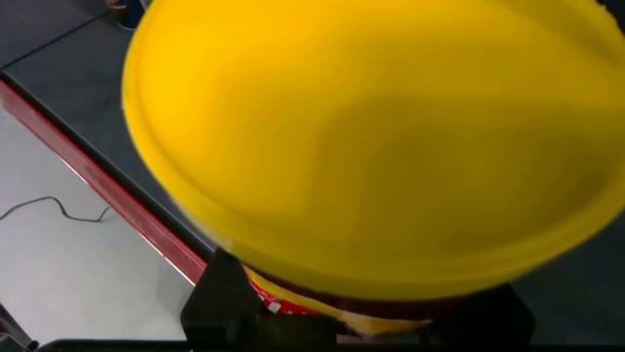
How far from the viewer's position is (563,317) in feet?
0.75

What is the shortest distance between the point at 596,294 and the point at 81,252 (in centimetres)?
146.0

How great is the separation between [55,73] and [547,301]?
1.782 ft

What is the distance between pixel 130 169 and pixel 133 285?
3.371 ft

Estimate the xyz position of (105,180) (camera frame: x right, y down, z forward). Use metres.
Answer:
(-0.200, 0.003, 0.309)

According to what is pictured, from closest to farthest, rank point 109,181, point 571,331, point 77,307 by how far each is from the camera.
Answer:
1. point 571,331
2. point 109,181
3. point 77,307

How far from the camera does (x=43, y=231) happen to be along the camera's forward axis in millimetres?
1238

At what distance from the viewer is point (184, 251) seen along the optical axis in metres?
0.27

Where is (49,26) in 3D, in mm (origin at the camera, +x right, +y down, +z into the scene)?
(-356, -202, 432)

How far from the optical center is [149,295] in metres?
1.11

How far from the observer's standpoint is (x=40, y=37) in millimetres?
420

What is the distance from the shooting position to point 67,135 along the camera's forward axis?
340mm

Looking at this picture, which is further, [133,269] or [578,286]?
[133,269]

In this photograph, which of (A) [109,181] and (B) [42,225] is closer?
(A) [109,181]

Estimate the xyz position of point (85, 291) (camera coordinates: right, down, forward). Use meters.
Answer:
(-0.813, 0.409, 1.144)

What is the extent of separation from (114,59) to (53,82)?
0.234ft

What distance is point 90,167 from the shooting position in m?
0.32

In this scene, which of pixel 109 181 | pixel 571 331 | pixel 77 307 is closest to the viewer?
pixel 571 331

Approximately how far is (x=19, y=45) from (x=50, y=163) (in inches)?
47.82

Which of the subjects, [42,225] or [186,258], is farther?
[42,225]

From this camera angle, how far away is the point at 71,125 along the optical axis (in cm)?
33.6

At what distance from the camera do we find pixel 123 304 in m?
1.11
